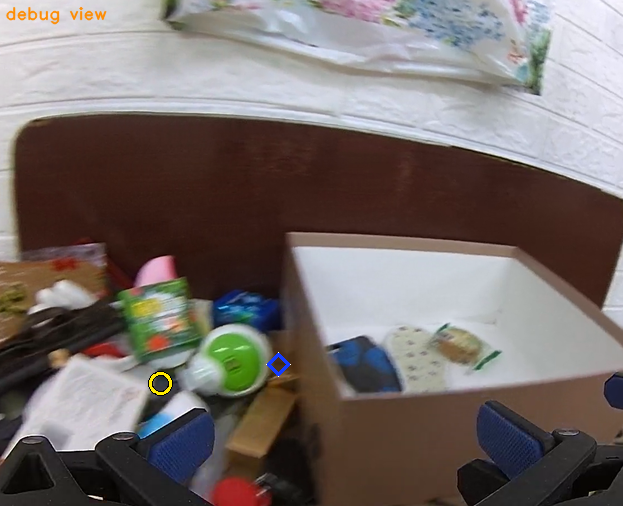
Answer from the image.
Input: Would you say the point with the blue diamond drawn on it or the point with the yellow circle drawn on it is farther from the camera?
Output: point with the blue diamond drawn on it
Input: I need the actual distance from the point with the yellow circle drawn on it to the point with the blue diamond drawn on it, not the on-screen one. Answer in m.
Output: 0.112
